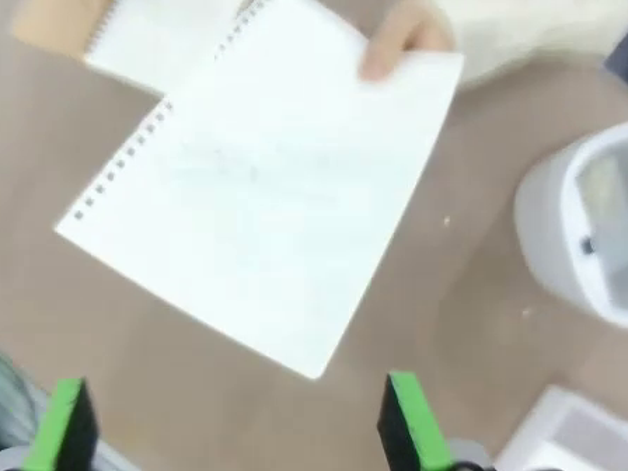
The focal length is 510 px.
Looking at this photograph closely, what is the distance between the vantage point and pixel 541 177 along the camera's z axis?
1.181ft

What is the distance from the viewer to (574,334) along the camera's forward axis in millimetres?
421

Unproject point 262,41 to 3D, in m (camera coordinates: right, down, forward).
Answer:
(-0.029, -0.117, 0.291)

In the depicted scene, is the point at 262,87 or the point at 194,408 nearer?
the point at 262,87

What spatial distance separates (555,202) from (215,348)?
326mm

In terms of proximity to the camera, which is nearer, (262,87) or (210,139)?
(210,139)

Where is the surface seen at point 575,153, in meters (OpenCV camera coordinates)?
(0.172, -0.056, 0.304)

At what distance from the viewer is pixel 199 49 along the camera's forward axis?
468mm

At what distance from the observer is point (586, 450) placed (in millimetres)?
416

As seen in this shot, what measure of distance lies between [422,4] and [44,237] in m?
0.434

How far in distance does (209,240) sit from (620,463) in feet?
1.508

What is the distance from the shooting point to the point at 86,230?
0.216m

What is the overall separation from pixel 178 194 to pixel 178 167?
16 millimetres

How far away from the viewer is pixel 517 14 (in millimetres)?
341

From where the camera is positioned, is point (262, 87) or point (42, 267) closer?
point (262, 87)

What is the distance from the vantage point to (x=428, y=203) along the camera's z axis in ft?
1.442

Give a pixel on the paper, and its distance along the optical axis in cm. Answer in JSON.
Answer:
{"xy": [269, 177], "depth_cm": 24.9}

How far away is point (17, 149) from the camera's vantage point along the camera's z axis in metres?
0.500
